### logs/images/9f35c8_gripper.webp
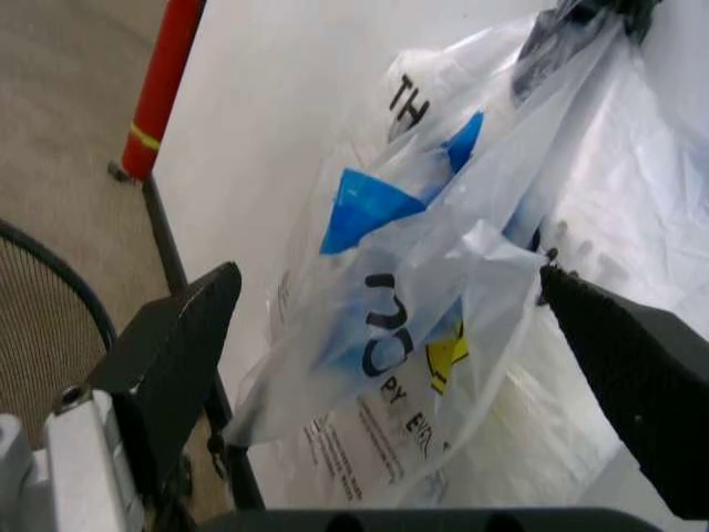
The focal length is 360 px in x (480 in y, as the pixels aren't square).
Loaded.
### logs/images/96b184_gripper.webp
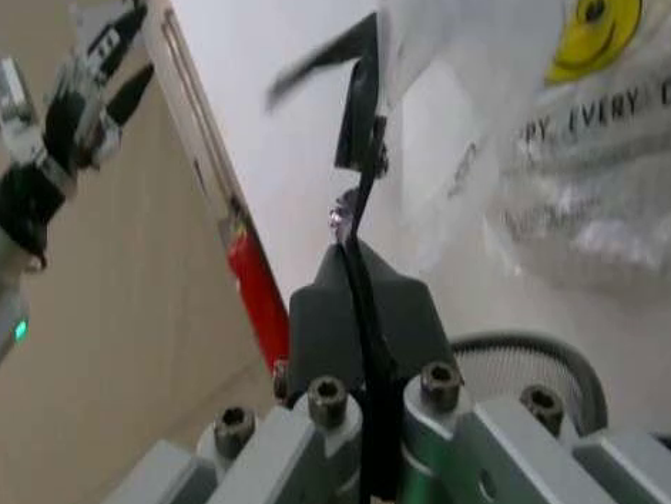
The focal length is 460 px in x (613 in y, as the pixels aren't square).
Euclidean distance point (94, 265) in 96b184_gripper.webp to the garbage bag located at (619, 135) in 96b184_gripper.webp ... 211.6cm
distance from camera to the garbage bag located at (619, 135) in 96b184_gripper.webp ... 39.8cm
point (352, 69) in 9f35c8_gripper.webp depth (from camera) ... 45.8cm
